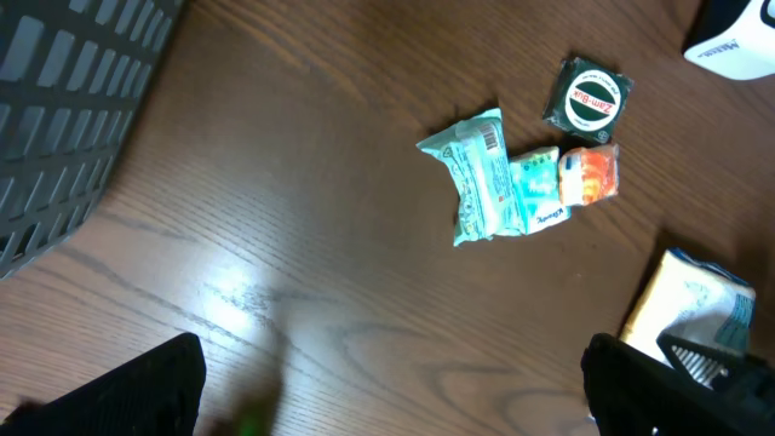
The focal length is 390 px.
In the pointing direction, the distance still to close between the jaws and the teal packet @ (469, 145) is 26.8 cm.
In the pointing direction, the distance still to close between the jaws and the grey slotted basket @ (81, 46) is 14.7 cm.
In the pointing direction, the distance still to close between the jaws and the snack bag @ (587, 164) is 27.2 cm.
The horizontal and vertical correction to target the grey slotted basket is 15.8 cm left and 6.4 cm up.
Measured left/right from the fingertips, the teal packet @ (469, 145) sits 6.9 cm right.
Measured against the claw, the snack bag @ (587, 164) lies right.
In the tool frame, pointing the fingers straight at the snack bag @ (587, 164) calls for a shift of 18.0 cm right and 4.0 cm down.
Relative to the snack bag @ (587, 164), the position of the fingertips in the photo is lower.
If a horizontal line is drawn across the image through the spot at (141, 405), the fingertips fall above it.
